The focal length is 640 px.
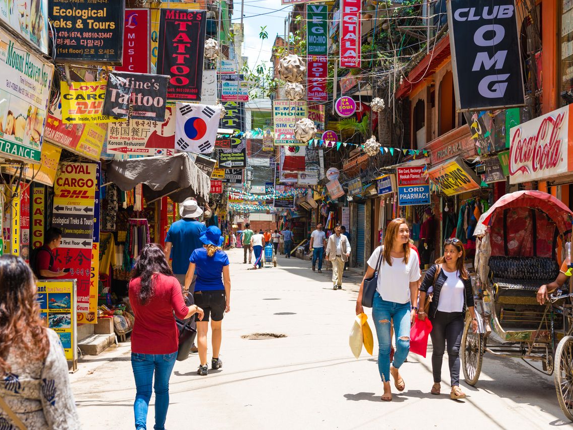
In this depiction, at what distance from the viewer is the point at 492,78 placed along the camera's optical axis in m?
11.8

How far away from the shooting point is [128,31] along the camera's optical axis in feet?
39.1

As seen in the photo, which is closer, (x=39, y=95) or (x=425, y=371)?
(x=39, y=95)

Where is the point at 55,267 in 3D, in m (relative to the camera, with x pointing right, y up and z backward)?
(-3.45, -0.78, -9.46)

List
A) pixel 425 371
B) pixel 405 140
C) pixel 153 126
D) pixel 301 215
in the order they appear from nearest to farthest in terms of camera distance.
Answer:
pixel 425 371, pixel 153 126, pixel 405 140, pixel 301 215

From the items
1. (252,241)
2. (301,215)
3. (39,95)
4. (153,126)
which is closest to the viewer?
(39,95)

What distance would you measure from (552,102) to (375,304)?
719 centimetres

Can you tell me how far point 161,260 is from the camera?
5.40 meters

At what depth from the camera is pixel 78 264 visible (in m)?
9.74

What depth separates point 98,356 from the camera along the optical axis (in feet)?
31.3

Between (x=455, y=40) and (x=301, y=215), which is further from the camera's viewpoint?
(x=301, y=215)

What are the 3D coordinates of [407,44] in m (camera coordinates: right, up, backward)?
(4.83, 6.81, -25.52)

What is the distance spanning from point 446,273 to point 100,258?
7.53 m

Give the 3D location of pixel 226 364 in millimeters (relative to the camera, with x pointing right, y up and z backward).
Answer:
(-843, -2082, -8892)

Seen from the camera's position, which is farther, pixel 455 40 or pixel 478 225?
pixel 455 40

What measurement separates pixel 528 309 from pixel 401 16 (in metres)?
19.2

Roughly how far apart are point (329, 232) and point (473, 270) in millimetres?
24499

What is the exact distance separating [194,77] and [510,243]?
6.69m

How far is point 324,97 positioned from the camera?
27208 millimetres

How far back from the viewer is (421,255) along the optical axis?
793 inches

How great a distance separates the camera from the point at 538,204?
8504 millimetres

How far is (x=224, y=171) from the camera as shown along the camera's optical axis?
101ft

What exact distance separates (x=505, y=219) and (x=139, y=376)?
20.1 feet
